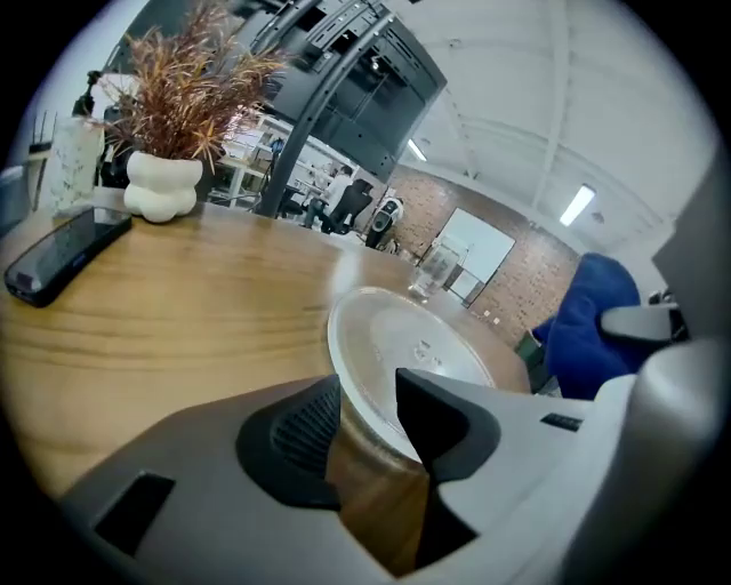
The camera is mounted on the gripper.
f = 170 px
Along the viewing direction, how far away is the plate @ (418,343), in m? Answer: 0.209 metres
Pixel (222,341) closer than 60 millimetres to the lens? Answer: no
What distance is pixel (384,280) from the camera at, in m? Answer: 0.363 metres
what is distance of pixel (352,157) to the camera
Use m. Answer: 0.534 metres
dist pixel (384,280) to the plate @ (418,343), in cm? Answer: 18.0 centimetres
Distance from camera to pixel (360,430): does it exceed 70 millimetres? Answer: yes
